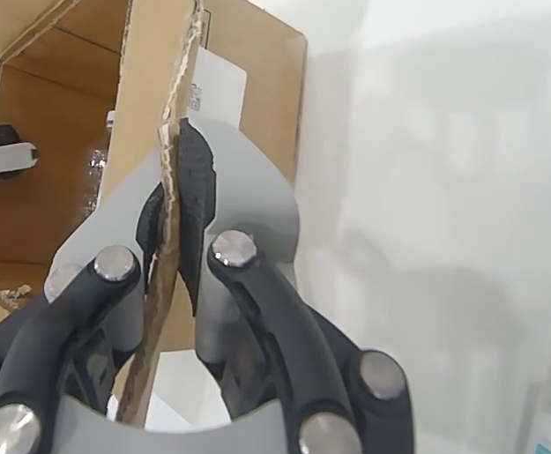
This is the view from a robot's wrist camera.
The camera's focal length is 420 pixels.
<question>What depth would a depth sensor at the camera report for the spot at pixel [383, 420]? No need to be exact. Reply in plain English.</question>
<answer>Roughly 78mm.</answer>
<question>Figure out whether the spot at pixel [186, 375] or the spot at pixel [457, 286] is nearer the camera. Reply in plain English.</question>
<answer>The spot at pixel [457, 286], I think.</answer>
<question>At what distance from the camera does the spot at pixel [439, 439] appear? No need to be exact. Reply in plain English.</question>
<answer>I'd say 257mm.</answer>
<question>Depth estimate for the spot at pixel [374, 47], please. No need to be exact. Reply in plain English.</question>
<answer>294mm or so.</answer>
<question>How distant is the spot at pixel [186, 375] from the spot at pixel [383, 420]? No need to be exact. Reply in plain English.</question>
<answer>Around 341mm.</answer>
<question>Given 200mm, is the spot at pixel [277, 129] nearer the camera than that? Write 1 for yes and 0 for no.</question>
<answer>0</answer>
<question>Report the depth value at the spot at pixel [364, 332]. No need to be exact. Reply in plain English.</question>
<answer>It's roughly 288mm from the lens.</answer>
